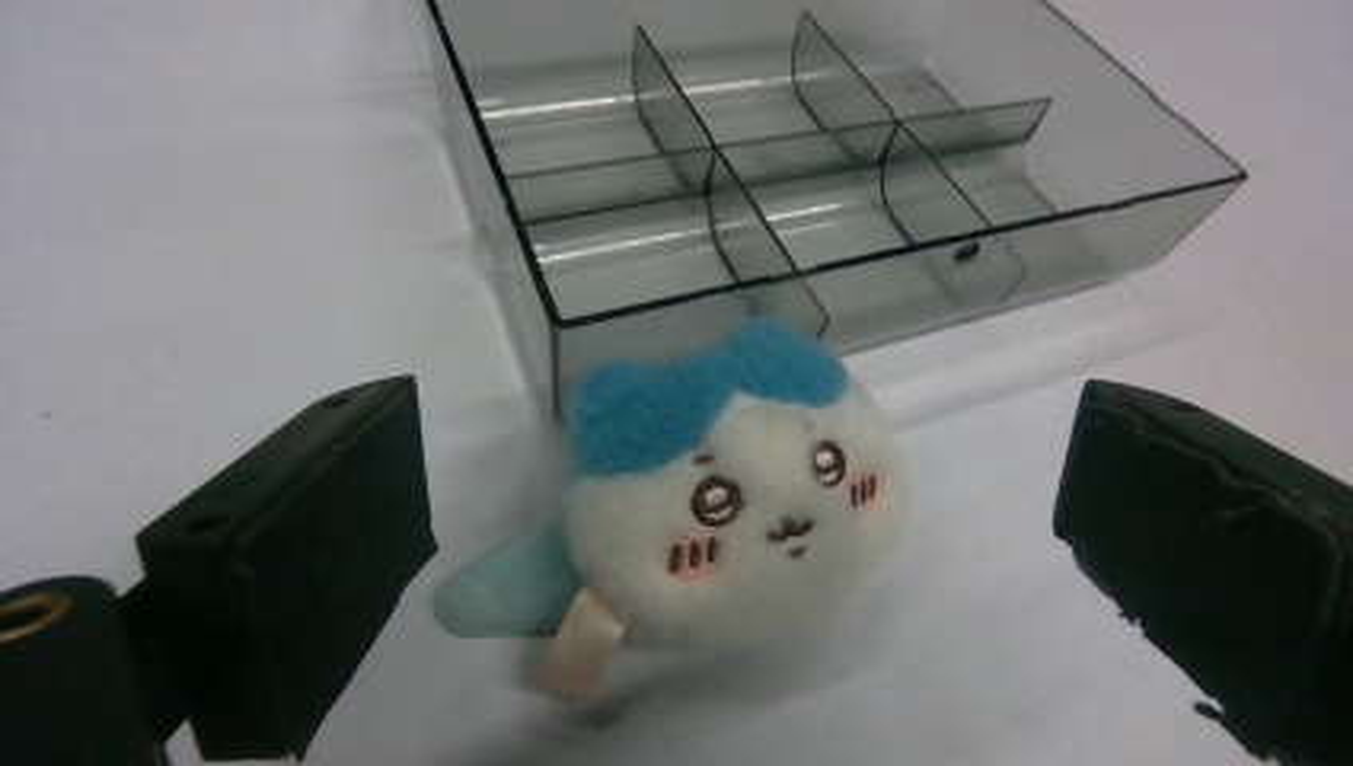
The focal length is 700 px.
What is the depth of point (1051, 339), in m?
0.196
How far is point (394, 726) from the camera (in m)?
0.121
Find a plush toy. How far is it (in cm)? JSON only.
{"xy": [735, 502], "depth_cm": 11.6}
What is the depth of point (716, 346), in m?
0.130
